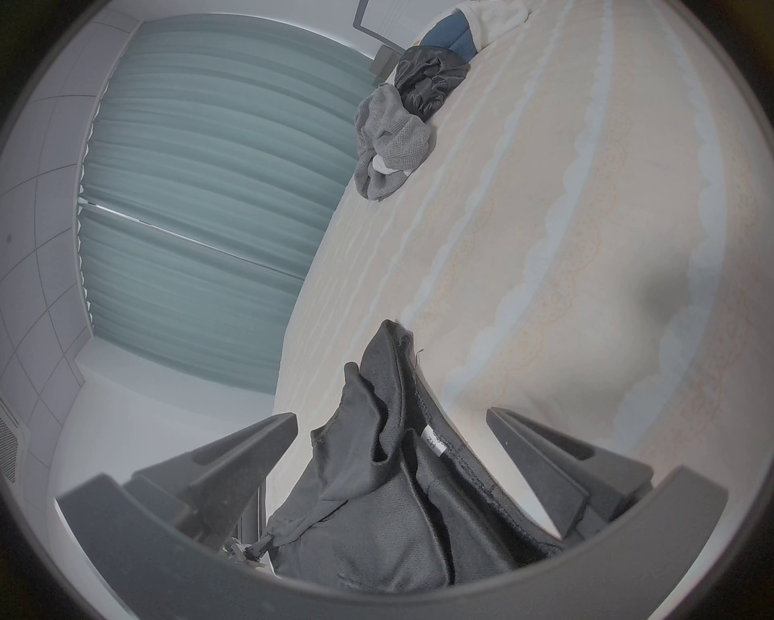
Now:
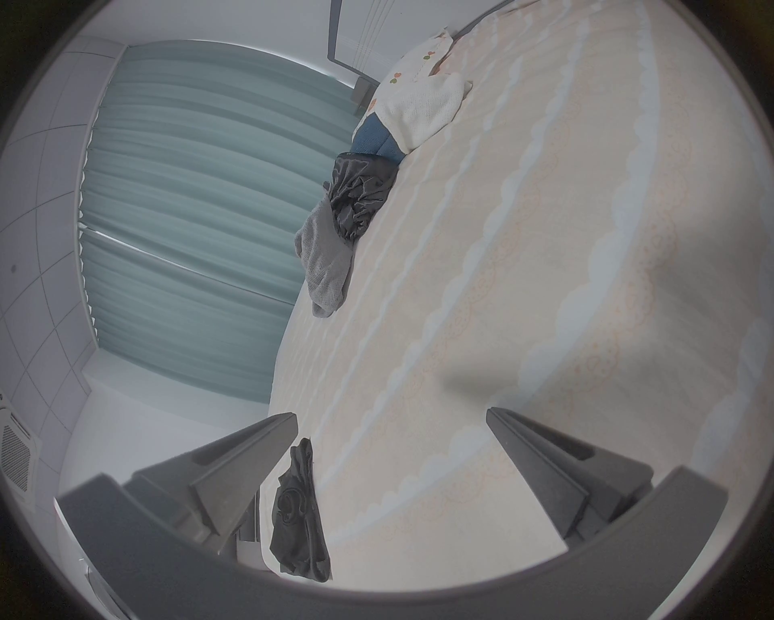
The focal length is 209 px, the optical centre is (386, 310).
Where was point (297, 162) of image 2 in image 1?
[314, 126]
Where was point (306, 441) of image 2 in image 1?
[391, 326]
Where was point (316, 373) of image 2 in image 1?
[389, 244]
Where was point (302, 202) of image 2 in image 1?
[316, 167]
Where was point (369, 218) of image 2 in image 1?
[446, 93]
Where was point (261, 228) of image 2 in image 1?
[272, 195]
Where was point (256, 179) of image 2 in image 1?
[270, 142]
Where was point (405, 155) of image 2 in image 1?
[478, 52]
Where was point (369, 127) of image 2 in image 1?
[444, 25]
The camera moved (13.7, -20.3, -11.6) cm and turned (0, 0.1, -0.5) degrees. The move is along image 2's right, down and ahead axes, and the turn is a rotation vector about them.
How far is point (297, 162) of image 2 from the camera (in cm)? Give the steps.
Same point in image 1: (314, 126)
Lens distortion: too large to triangulate
Depth by eye ≈ 116.8 cm
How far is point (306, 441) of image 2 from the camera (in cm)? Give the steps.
Same point in image 1: (391, 326)
Lens distortion: too large to triangulate
Depth by eye ≈ 30.2 cm
